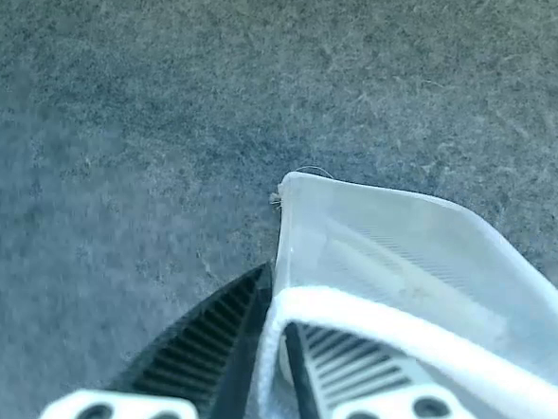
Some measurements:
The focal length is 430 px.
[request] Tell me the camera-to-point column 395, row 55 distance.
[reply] Approximately 281 millimeters.
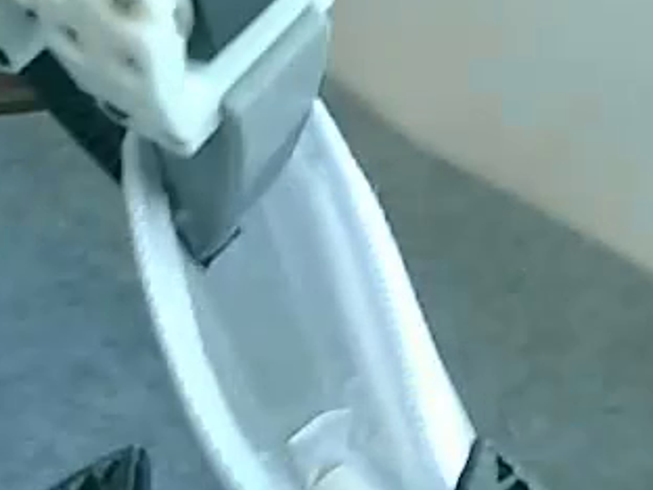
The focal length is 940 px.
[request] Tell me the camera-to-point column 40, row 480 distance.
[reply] Approximately 340 millimeters.
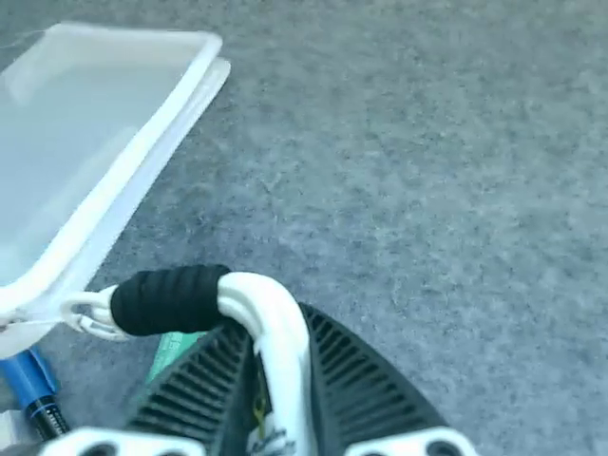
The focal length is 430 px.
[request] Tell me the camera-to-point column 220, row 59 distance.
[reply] Approximately 279 millimeters.
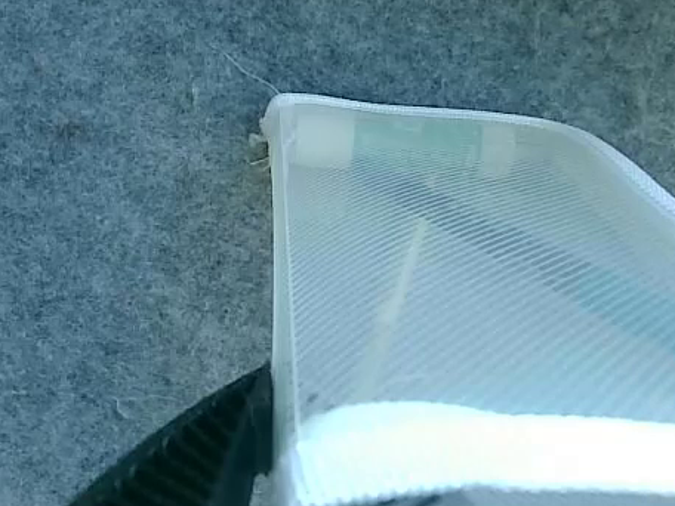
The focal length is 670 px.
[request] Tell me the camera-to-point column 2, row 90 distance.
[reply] Approximately 266 millimeters.
